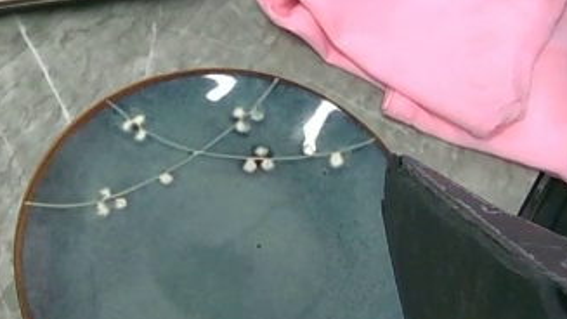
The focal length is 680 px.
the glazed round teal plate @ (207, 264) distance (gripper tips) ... 225 mm
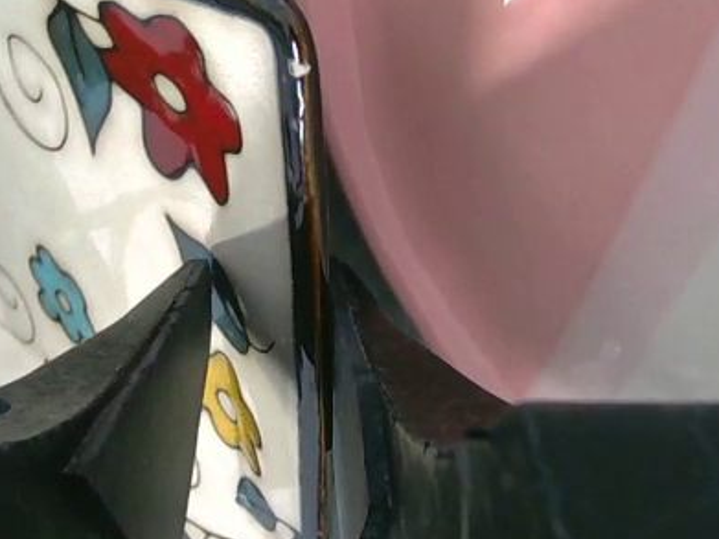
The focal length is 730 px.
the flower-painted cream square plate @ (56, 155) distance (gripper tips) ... 65 mm
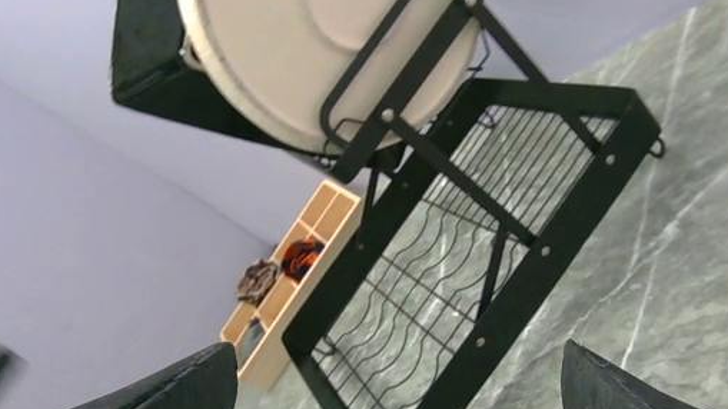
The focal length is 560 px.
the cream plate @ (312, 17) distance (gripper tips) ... 278 mm
